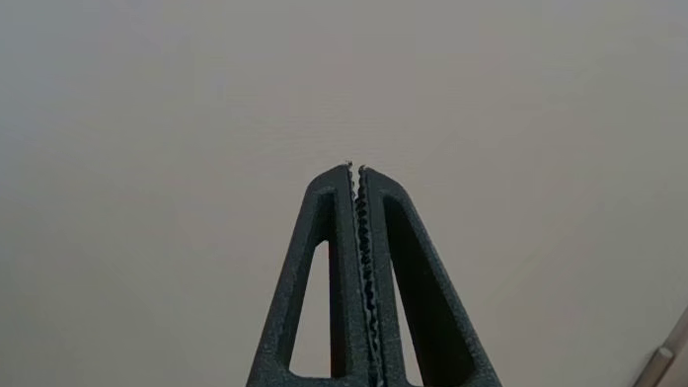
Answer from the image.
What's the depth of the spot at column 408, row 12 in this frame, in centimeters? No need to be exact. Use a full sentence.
Seen from the camera, the spot at column 408, row 12 lies at a depth of 47 centimeters.
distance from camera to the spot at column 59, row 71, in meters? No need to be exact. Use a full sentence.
The z-distance from the camera to the spot at column 59, row 71 is 0.50 meters.
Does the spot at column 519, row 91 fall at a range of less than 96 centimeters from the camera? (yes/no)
Yes
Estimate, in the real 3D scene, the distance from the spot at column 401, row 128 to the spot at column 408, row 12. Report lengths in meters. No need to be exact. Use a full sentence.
As the crow flies, the spot at column 401, row 128 to the spot at column 408, row 12 is 0.10 meters.
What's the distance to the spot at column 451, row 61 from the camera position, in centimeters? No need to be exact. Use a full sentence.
Measured from the camera, the spot at column 451, row 61 is 49 centimeters away.
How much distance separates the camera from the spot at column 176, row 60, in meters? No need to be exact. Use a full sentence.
Relative to the camera, the spot at column 176, row 60 sits at a depth of 0.49 meters.
